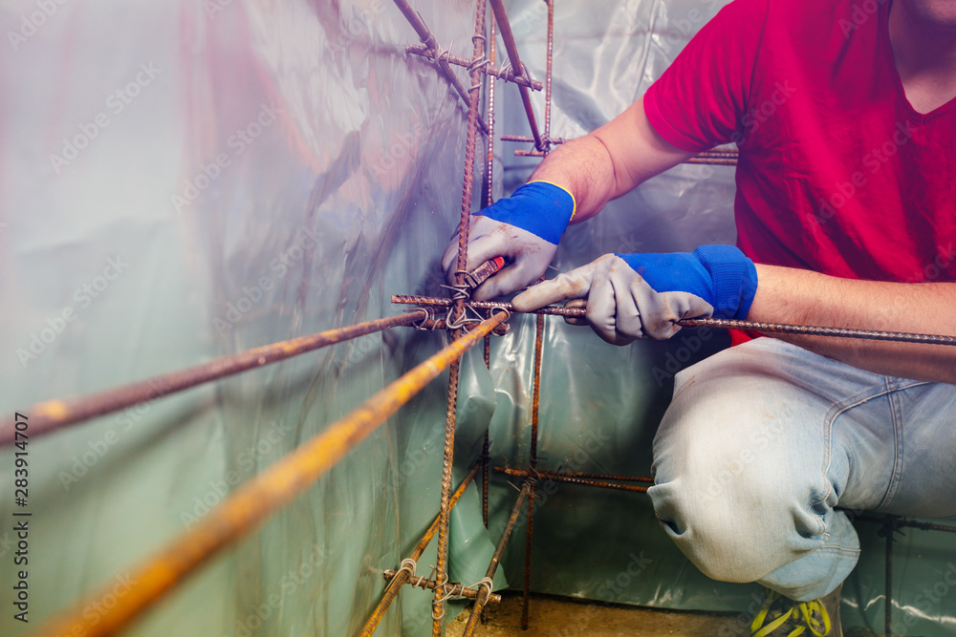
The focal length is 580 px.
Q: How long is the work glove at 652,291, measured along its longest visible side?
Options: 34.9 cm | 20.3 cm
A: 20.3 cm
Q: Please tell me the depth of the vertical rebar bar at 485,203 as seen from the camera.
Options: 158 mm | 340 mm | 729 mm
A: 729 mm
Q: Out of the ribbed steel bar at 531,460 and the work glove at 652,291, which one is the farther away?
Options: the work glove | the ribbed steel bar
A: the ribbed steel bar
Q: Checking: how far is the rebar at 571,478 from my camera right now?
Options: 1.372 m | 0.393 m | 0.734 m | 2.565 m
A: 0.734 m
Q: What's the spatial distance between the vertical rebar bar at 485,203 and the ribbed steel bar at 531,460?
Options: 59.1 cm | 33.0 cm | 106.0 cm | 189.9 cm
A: 33.0 cm
